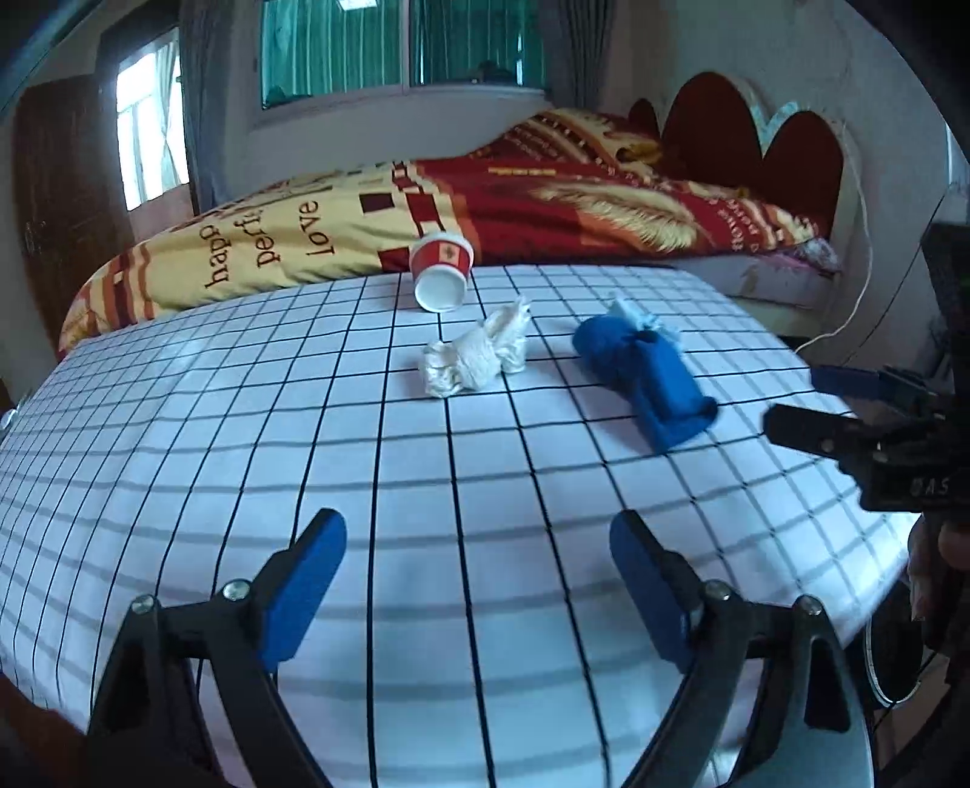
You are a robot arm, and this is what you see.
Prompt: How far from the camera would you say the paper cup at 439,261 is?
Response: 34.0 centimetres

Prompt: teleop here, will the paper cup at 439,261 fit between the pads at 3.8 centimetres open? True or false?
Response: false

